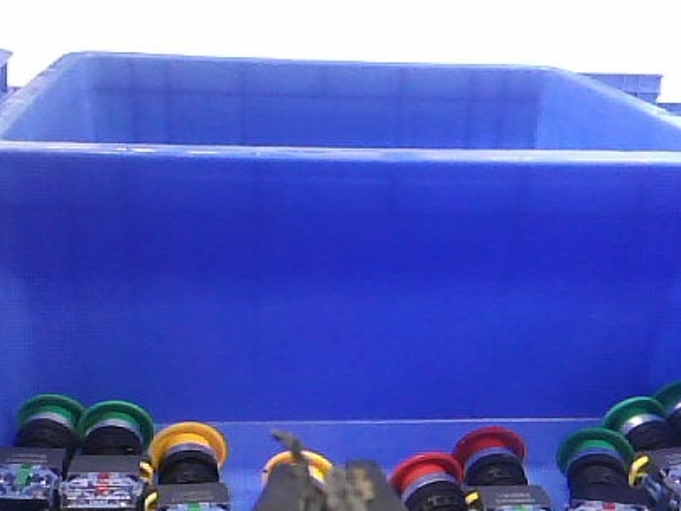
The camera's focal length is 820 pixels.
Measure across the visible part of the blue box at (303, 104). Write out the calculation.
Real size ≈ 42.1 cm
Edges: (15, 96), (669, 116)
Size in the image = sqrt((669 - 15)^2 + (116 - 96)^2) = 654 px
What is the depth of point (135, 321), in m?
0.44
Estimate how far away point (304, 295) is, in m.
0.44
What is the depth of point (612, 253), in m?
0.45
